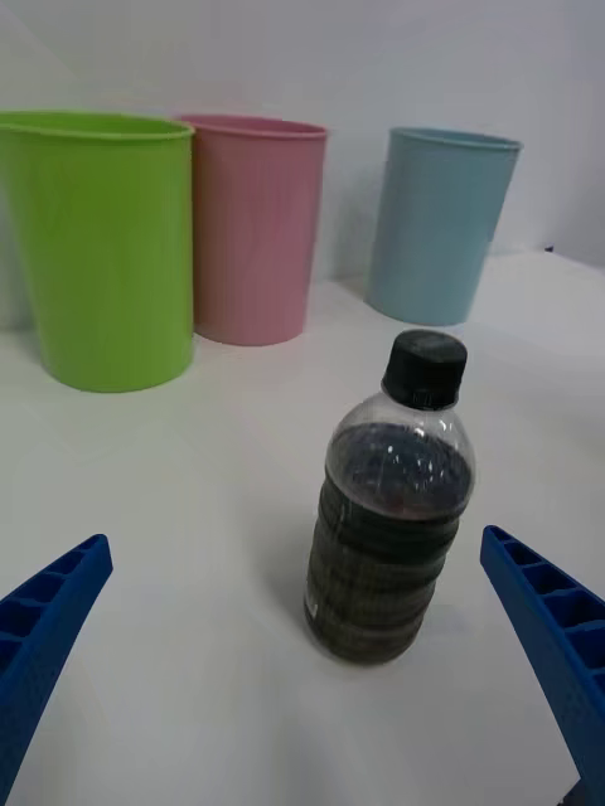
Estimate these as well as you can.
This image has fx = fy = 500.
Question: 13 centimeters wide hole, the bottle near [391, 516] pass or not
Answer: Yes

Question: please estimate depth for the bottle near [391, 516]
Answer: 0.205 meters

